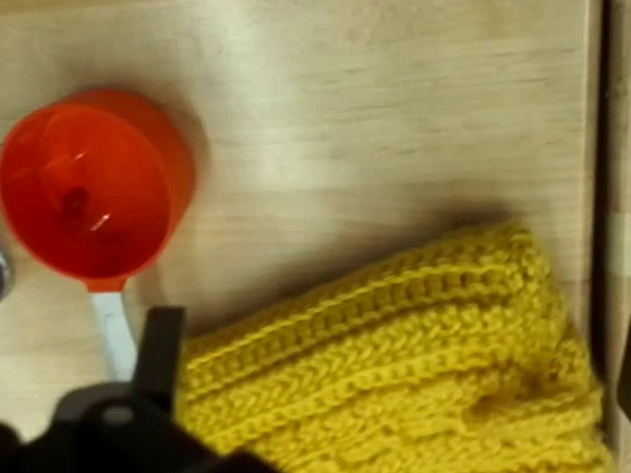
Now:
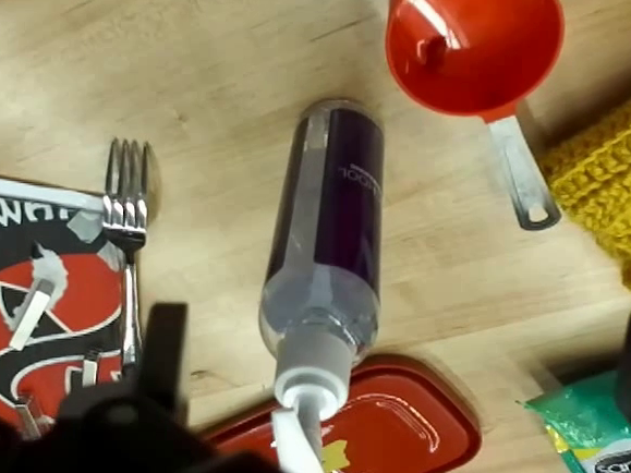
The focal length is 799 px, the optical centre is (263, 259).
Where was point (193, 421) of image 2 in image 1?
out of view
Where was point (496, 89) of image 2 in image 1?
[109, 260]
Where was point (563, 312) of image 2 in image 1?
out of view
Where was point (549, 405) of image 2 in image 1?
out of view
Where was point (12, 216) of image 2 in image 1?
out of view
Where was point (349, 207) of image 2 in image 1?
out of view
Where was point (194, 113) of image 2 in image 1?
out of view
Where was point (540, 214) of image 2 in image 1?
hidden
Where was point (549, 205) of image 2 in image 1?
hidden
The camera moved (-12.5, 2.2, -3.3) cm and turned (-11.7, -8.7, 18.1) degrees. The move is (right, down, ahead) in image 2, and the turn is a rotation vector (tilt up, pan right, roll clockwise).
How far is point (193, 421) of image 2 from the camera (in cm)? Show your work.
In image 1: out of view, so can't triangulate
Estimated depth ≈ 58.9 cm
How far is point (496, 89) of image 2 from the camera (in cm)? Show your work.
In image 1: (109, 260)
Lens distortion: small
With the camera's turn undone = (109, 260) rotated by (11.7, 8.7, -18.1) degrees = (211, 128)
Disparity in x = 211 − 496 = -285 px
Pixels from centre = 211 − 263 = -52 px
Depth = (focal length × move right − pixels from centre × move ahead) / disparity = (799 × (-12.5) − (-52) × (-3.3)) / (-285) = (-9987.5 − 171.6) / (-285) = -10159.1 / (-285) = 35.6 cm
